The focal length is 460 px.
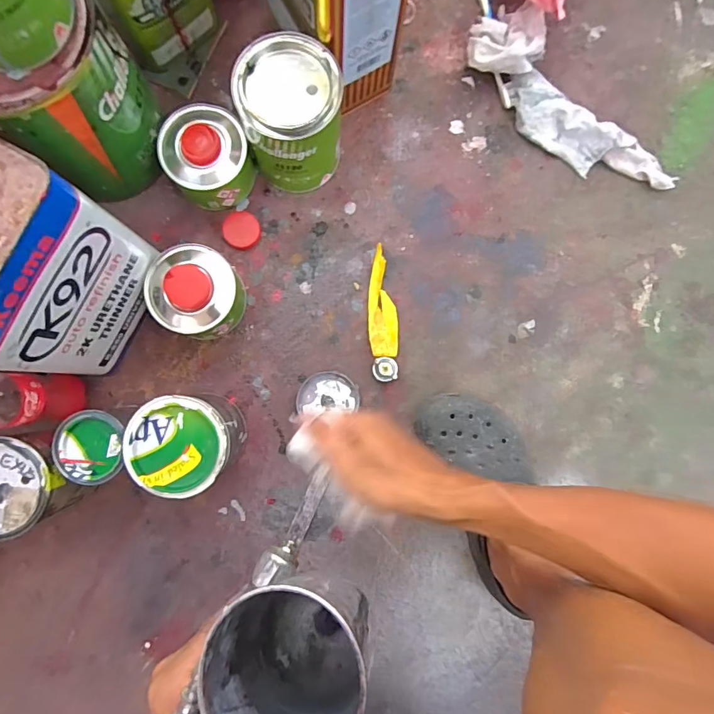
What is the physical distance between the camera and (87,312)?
44.2 centimetres

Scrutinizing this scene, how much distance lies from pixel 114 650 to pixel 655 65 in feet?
3.382

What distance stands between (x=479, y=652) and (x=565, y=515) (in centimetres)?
35.9

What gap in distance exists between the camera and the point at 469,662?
0.560 m

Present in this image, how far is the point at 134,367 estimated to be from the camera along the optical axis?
56.7cm

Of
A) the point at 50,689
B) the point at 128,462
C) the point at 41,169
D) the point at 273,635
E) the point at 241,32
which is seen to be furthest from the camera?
the point at 241,32

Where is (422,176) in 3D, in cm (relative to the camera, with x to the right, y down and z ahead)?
(8.4, -23.6, 60.2)

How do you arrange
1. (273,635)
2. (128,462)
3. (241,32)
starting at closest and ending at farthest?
(273,635) → (128,462) → (241,32)

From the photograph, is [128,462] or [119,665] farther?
[119,665]

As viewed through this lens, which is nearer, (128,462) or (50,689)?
(128,462)

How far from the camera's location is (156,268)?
51.8cm

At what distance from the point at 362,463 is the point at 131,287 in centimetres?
33.0

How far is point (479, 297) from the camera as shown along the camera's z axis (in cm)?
58.9

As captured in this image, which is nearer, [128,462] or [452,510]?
[452,510]

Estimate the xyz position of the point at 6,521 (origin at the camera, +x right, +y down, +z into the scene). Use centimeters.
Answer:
(-35.6, 16.7, 45.0)

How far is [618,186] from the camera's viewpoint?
611 mm

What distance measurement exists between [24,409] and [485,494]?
43.9 cm

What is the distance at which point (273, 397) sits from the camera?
0.574 m

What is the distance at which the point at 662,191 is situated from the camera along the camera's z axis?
23.96 inches

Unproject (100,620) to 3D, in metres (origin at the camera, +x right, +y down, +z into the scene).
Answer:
(-0.320, 0.328, 0.553)

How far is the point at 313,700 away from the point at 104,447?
32.5 cm

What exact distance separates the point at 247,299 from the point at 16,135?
27.2 centimetres

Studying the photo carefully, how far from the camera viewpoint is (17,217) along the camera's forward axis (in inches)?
12.84
